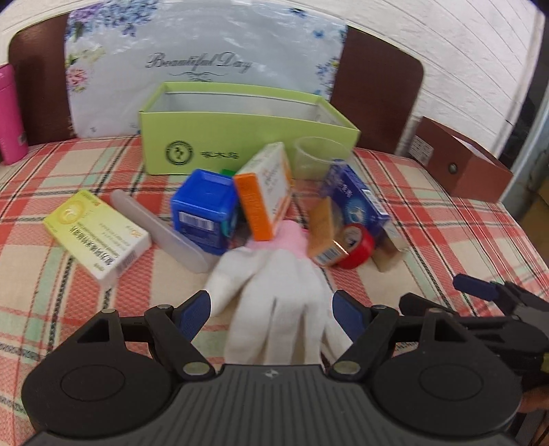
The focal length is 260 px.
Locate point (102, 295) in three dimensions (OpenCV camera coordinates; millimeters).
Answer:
(-147, 55, 183)

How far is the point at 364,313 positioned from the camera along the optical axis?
4.09 inches

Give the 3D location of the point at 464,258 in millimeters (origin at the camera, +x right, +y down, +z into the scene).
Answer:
(309, 41, 320)

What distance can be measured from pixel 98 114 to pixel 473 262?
0.690 metres

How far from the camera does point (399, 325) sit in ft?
0.277

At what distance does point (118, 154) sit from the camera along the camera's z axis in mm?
325

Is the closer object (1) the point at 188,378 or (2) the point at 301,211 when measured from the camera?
(1) the point at 188,378

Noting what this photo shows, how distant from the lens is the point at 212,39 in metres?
0.311

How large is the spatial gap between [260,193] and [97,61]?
377 millimetres

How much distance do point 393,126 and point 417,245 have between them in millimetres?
317

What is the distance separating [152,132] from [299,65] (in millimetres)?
276

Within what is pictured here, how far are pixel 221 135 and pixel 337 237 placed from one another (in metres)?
0.175

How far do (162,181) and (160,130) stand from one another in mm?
67

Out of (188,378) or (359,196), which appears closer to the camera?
(188,378)

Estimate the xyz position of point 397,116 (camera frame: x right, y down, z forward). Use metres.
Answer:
(0.278, -0.256, 0.469)

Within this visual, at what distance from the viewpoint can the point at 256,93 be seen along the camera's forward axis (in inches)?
15.29

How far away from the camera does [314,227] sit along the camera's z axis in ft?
0.867

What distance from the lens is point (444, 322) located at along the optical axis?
0.077m

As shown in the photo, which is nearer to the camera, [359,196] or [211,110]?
[359,196]

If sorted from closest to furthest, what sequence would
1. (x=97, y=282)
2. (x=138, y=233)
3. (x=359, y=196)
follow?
1. (x=97, y=282)
2. (x=138, y=233)
3. (x=359, y=196)

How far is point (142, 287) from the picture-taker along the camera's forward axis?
0.199m

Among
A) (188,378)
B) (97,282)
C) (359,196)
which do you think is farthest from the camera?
(359,196)

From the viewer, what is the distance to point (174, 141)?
0.898 ft
